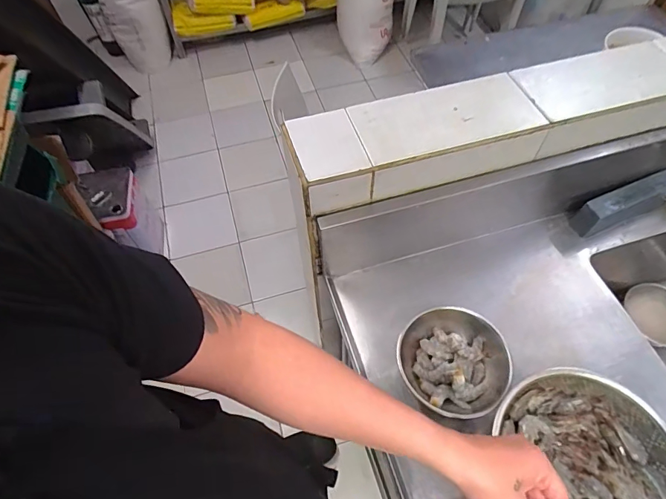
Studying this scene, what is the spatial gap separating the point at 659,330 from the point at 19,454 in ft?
4.434

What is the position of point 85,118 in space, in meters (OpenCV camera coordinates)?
(-1.049, -0.555, 1.793)

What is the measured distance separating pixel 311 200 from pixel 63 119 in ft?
5.349

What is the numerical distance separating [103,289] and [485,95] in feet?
2.142

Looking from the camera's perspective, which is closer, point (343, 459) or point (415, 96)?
point (415, 96)

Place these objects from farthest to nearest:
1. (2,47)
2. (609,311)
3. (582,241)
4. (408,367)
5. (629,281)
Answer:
(2,47)
(629,281)
(582,241)
(609,311)
(408,367)

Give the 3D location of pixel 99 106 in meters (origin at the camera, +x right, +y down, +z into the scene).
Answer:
(-1.036, -0.636, 1.884)

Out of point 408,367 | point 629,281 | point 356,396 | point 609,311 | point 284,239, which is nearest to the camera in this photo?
point 356,396

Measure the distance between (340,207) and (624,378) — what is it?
55.2cm

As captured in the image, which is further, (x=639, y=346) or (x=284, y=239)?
(x=284, y=239)

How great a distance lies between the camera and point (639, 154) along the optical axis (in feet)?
2.748

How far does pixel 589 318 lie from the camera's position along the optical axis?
77.0 centimetres

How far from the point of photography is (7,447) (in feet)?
0.625

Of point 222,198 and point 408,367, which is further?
point 222,198

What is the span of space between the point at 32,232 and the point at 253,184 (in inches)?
82.42

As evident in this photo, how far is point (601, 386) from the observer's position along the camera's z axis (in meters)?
0.628

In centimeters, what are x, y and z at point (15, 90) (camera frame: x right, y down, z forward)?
(-84.6, -42.4, 112.7)

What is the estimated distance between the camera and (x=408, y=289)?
31.91 inches

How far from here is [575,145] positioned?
0.743 metres

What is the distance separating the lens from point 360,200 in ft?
2.258

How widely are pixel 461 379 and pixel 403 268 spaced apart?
9.52 inches

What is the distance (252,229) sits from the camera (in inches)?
83.53

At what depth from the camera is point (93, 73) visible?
2.281 metres
